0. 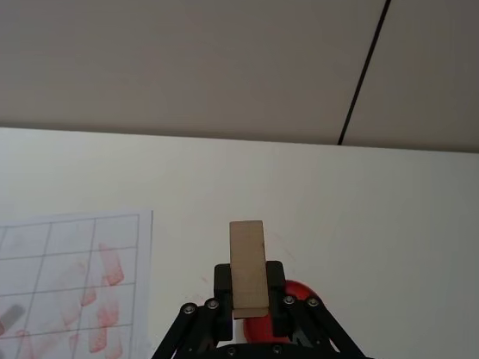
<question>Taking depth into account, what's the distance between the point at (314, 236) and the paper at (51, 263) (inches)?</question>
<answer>Approx. 9.2 inches.</answer>
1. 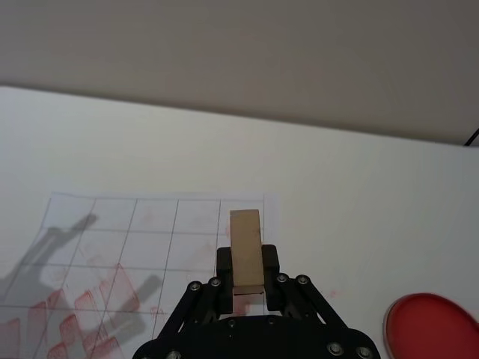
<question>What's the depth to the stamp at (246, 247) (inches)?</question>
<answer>Approx. 6.7 inches.</answer>
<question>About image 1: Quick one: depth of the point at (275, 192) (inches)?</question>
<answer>Approx. 10.8 inches.</answer>
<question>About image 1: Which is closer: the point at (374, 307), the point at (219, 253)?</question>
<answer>The point at (219, 253).</answer>
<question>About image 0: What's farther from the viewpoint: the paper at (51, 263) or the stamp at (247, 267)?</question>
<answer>The paper.</answer>
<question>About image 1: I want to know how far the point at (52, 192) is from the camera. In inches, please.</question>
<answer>Approx. 10.9 inches.</answer>
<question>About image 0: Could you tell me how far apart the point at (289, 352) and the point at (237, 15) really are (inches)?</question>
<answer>Approx. 10.6 inches.</answer>
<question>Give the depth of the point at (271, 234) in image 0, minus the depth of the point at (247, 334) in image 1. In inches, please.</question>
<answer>8.3 inches.</answer>
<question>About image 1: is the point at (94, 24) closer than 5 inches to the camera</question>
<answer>No.</answer>
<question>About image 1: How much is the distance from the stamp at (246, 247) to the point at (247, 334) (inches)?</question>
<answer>Approx. 2.6 inches.</answer>
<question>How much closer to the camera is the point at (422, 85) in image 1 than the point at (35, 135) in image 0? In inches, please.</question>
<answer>3.4 inches.</answer>
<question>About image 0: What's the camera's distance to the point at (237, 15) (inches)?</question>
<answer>Approx. 11.5 inches.</answer>
